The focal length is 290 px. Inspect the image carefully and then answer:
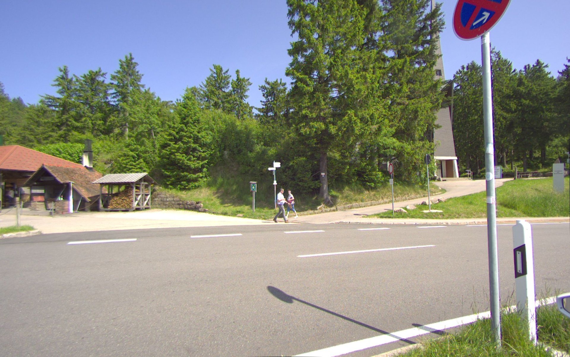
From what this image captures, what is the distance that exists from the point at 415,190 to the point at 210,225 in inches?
747

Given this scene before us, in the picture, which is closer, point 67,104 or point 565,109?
point 565,109

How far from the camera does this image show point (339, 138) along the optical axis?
19.4 metres

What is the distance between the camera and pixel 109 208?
23.2 m

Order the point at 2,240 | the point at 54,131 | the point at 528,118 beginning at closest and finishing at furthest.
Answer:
1. the point at 2,240
2. the point at 528,118
3. the point at 54,131

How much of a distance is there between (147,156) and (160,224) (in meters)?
18.1

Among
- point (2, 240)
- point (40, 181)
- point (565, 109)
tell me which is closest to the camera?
point (2, 240)

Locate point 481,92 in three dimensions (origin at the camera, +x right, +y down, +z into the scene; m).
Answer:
(1.65, -0.72, 2.48)

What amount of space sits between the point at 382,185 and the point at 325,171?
5635 mm

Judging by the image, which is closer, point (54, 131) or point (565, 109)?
point (565, 109)

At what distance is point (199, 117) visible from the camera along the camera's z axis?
27243 mm

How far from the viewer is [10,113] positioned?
53.4m

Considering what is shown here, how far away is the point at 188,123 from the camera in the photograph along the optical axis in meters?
26.1

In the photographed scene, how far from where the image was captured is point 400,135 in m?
24.3

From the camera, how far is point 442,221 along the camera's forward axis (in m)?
13.5

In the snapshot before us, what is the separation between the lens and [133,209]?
22.3m

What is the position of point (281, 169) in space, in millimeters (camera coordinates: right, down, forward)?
(-448, -917, 24715)

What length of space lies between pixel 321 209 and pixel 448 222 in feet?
26.8

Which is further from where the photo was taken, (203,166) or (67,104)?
(67,104)

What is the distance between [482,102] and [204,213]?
19126mm

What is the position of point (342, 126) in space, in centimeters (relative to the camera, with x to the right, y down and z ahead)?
(324, -303, 1710)

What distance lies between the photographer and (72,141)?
36814mm

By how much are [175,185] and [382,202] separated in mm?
17230
